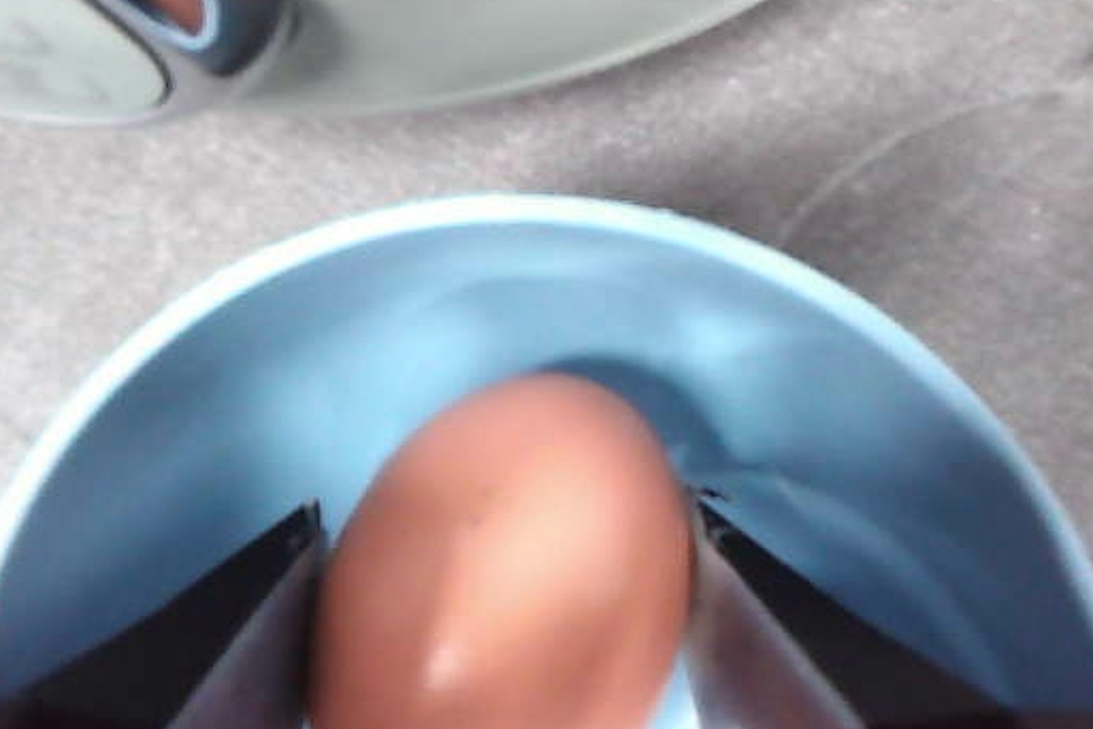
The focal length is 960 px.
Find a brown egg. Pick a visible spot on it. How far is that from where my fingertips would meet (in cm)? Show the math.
Where the fingertips would meet: pixel (501, 526), depth ≈ 13.4 cm
Brown egg: pixel (508, 587), depth ≈ 9.9 cm
Forward = object depth - fingertip depth = 9.9 - 13.4 = -3.5 cm
Right of the fingertips ≈ 0.1 cm
Down from the fingertips ≈ 0.0 cm
Distance = sqrt(forward^2 + right^2 + down^2) = sqrt((-3.5)^2 + 0.1^2 + 0.0^2) = 3.5 cm
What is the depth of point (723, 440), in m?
0.133
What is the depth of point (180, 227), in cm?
16.0
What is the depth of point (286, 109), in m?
0.116
